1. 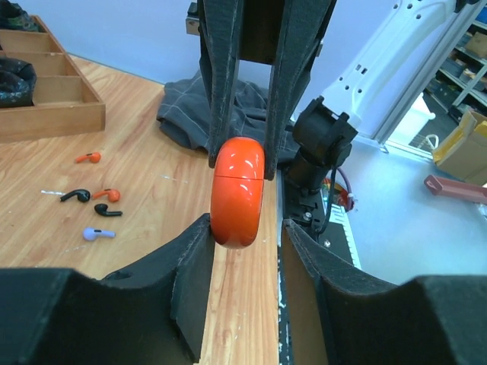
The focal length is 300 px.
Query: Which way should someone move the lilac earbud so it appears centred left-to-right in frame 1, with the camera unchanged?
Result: right
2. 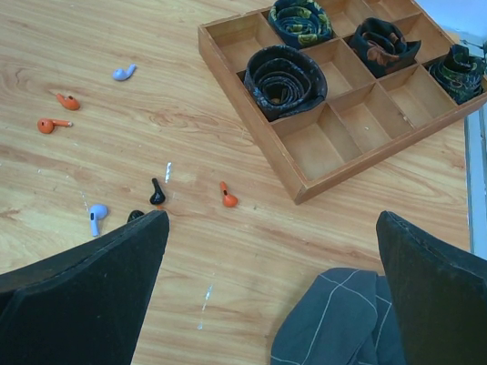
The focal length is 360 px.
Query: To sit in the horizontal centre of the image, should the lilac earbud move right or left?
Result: right
